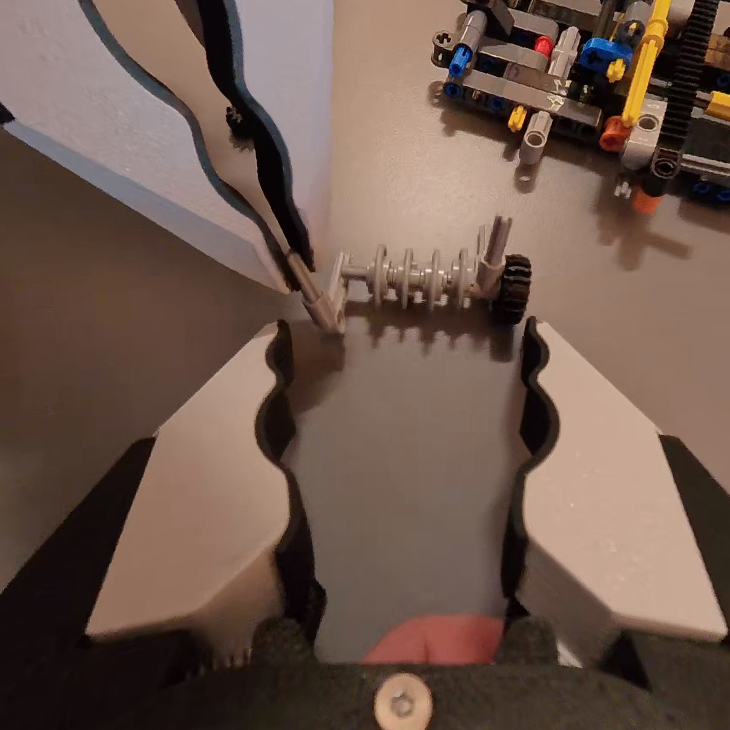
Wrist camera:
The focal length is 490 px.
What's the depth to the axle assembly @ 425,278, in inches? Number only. 5.7
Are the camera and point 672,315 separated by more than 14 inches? no
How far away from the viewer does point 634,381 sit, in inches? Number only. 5.7
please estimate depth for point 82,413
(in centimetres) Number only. 15.8
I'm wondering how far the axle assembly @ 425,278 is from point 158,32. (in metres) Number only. 0.144
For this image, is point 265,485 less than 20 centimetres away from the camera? yes
